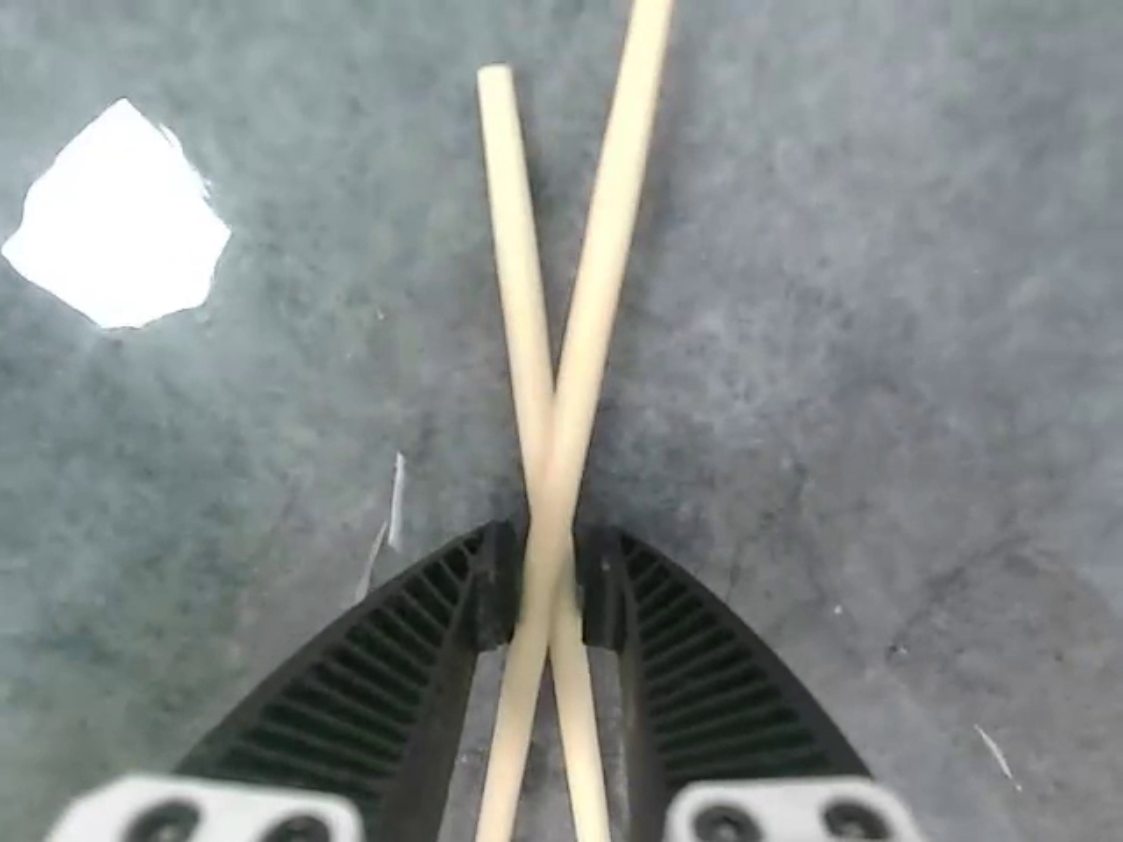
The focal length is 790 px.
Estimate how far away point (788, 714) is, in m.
0.088
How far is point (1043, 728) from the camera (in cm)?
12.8
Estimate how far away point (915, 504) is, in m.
0.117
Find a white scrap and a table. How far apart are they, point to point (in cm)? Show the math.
White scrap: pixel (121, 216), depth ≈ 10.5 cm
Table: pixel (915, 351), depth ≈ 11.1 cm
Gap across the image ≈ 10.9 cm
Depth gap = 11.1 − 10.5 = 0.6 cm
Distance = √(gap across the image² + depth gap²) = √(10.9² + 0.6²) = 10.9 cm
